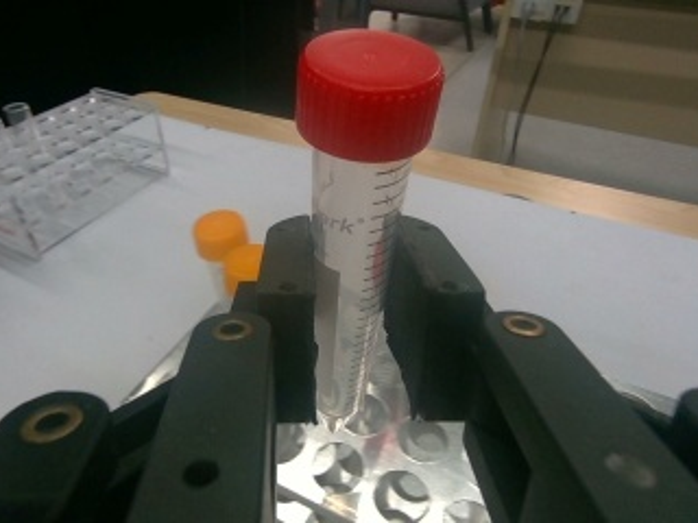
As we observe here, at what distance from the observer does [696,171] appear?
6.273ft

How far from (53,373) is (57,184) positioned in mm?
160

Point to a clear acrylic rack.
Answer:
(57,164)

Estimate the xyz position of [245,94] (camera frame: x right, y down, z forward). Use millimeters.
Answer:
(-329, -529, 1477)

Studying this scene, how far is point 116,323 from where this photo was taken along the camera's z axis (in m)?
0.306

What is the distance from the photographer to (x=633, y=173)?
188.1 centimetres

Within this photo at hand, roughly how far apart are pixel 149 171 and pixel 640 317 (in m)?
0.433

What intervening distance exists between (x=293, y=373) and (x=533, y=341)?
38mm

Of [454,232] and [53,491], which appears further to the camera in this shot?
[454,232]

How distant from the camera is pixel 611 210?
47.3 centimetres

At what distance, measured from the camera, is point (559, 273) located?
36.6 centimetres

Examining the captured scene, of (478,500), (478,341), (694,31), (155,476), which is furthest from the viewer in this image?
(694,31)

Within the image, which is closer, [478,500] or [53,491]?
[53,491]

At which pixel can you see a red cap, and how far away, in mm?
[369,105], 63 mm

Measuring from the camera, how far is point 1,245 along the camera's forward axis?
1.186 feet

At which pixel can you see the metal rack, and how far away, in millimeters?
[367,482], 161 millimeters

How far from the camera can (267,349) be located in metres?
0.068

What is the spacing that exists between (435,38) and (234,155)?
11.001ft

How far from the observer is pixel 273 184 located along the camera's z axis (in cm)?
45.2

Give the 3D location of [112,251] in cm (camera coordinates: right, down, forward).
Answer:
(-18.8, -0.8, 36.2)
